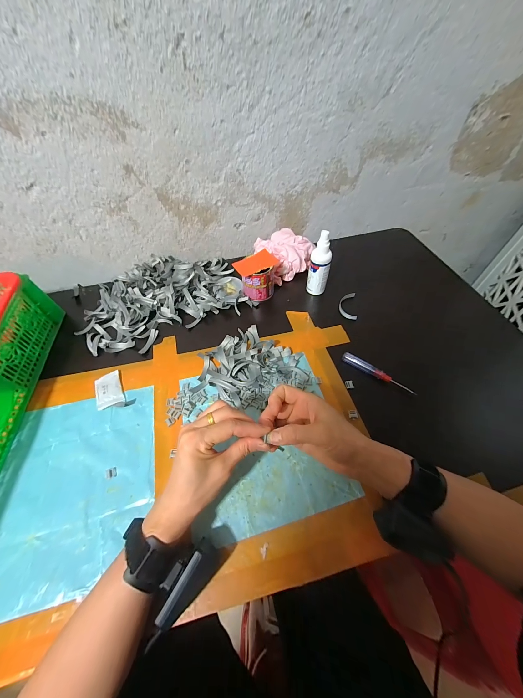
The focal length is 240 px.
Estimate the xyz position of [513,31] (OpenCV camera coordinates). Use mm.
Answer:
(419, -527, 402)

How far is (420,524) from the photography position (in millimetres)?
250

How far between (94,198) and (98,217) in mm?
34

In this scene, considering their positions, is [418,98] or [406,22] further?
[418,98]

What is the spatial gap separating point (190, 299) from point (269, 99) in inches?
14.15

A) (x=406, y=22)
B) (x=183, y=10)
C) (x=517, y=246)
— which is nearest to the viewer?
(x=183, y=10)

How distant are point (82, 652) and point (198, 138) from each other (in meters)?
0.65

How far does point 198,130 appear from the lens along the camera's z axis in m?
0.41

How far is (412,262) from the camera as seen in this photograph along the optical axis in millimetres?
613

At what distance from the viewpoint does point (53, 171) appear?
0.40 m

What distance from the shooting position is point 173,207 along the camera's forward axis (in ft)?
1.60

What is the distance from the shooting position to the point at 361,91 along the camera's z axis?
415 mm

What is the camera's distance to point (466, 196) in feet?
2.09

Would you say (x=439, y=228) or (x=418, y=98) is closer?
(x=418, y=98)

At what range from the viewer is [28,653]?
0.24 meters

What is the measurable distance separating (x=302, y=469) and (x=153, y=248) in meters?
0.54

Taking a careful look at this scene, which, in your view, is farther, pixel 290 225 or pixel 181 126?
pixel 290 225

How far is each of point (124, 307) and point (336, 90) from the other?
54.5 cm

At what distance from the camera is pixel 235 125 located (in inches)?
16.21

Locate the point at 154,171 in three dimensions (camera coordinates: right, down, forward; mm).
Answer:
(-192, -319, 435)

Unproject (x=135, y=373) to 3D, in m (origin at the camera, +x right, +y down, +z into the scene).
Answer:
(-0.221, 0.043, 0.425)

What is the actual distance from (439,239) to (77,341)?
0.97 metres

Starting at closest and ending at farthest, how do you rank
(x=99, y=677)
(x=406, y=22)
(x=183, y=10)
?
(x=99, y=677)
(x=183, y=10)
(x=406, y=22)
